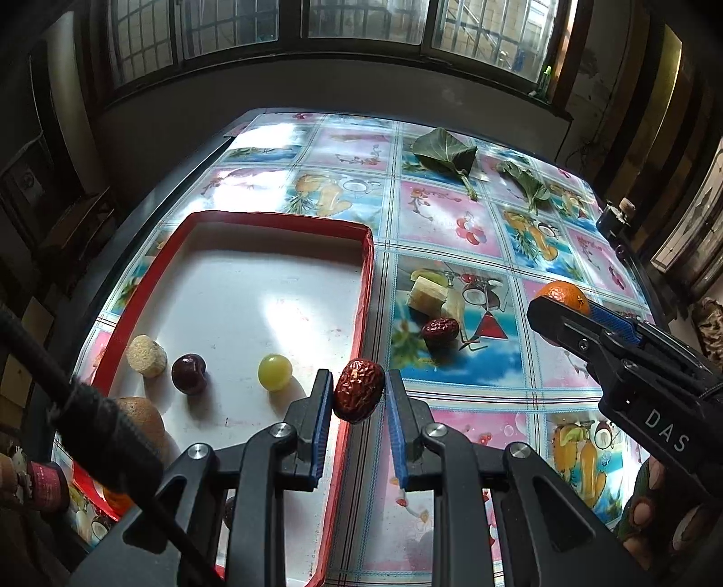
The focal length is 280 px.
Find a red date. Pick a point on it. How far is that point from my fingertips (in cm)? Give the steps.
Where the fingertips would meet: pixel (358, 378), depth ≈ 13.1 cm
Red date: pixel (359, 389), depth ≈ 11.4 cm
Forward = object depth − fingertip depth = 11.4 − 13.1 = -1.7 cm
Right of the fingertips ≈ 0.0 cm
Down from the fingertips ≈ 0.1 cm
Total distance = √(forward² + right² + down²) = √((-1.7)² + 0.0² + 0.1²) = 1.7 cm
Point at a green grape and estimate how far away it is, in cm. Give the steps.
Position in the image: (274, 372)
Edges: (257, 373), (292, 373)
Span in pixels = 292 − 257 = 35 px
True span ≈ 2.3 cm
Distance from the camera = focal length × true span / span in pixels = 280 × 2.3 / 35 = 18.4 cm
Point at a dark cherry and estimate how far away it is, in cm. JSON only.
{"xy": [189, 373], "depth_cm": 16.4}
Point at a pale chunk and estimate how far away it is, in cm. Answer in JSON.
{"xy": [146, 356], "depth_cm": 16.7}
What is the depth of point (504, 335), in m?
0.230
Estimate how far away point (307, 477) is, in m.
0.065
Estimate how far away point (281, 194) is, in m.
0.323
